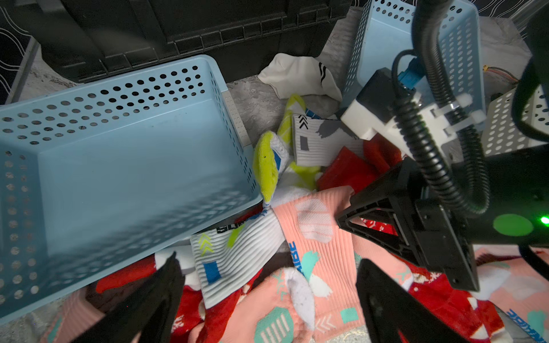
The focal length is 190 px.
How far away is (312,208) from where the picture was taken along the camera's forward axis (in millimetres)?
241

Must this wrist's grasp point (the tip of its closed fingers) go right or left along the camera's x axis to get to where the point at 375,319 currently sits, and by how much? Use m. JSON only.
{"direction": "right", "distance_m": 0.045}

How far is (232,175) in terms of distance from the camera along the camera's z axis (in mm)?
302

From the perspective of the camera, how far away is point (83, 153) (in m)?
0.290

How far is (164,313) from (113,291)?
24.2 centimetres

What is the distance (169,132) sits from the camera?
1.032 feet

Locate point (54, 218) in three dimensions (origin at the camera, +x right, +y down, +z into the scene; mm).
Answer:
(-290, 71, 257)

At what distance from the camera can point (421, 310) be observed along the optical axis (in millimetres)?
63

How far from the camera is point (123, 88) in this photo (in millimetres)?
255

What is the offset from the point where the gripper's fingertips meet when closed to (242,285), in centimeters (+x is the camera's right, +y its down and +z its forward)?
(-3.0, 7.5, 11.3)

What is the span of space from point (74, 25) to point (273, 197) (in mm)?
263

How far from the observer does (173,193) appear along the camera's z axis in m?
0.288

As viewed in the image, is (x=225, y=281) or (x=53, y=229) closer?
(x=225, y=281)

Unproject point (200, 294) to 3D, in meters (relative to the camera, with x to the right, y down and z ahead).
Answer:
(-0.080, 0.142, 0.220)

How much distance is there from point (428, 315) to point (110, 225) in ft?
1.122

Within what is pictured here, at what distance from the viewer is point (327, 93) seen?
14.07 inches

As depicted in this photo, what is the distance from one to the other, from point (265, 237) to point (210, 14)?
259 mm

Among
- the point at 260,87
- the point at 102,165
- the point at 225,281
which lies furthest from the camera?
the point at 260,87

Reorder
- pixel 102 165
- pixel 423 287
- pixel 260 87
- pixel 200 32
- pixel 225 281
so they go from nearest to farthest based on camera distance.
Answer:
pixel 225 281 → pixel 200 32 → pixel 423 287 → pixel 102 165 → pixel 260 87

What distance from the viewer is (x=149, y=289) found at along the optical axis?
74mm

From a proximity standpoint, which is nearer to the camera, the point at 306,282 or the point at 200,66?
the point at 306,282

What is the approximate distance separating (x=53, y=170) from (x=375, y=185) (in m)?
0.423

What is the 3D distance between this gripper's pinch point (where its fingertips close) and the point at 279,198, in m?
0.156

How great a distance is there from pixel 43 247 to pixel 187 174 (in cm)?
18.6

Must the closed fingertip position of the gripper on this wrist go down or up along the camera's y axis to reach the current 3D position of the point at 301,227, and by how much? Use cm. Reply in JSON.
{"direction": "down", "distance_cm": 2.6}

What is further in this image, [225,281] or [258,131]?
[258,131]

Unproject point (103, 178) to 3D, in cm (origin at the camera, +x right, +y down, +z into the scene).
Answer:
(-24.7, 2.3, 28.4)
